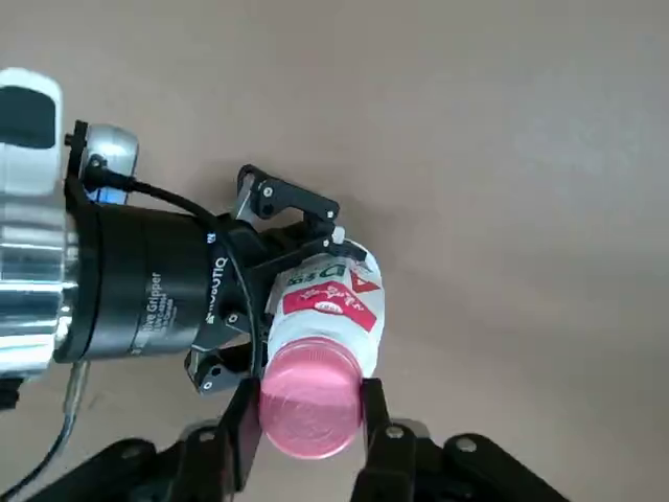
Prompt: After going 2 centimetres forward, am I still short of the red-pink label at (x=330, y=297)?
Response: Yes.

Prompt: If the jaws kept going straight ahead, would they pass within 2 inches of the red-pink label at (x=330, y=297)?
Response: Yes.

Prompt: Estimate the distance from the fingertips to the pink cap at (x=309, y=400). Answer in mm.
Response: About 10 millimetres.

